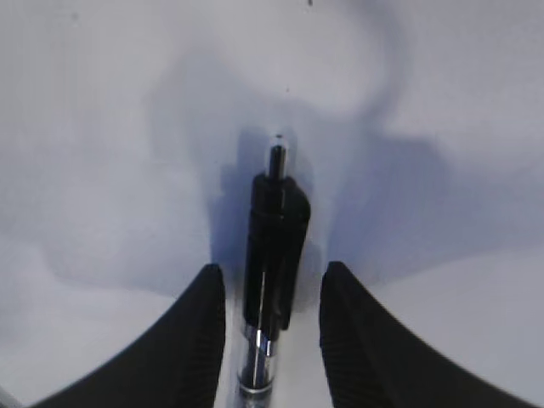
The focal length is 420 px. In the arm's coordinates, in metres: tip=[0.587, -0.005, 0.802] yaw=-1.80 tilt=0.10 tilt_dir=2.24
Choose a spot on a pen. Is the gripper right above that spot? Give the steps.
Pen: at (280, 206)
Going straight down, the gripper lands at: (269, 275)
Offset right in the image: about 0.003 m
Offset up in the image: about 0.025 m
Image right, in the arm's axes = (cos(yaw), sin(yaw)) = (cos(-1.80), sin(-1.80)) = (-0.227, -0.974)
Image up, in the arm's axes = (-sin(yaw), cos(yaw)) = (0.974, -0.227)
Move = offset right * image right + offset up * image up = 0.003 * (-0.227, -0.974) + 0.025 * (0.974, -0.227) = (0.024, -0.009) m
Target = tip + move = (0.587, -0.005) + (0.024, -0.009) = (0.611, -0.014) m
Distance to move = sqrt(0.024^2 + (-0.009)^2) = 0.026 m
Lined up (within 0.02 m)? 0.026 >= 0.02, so no
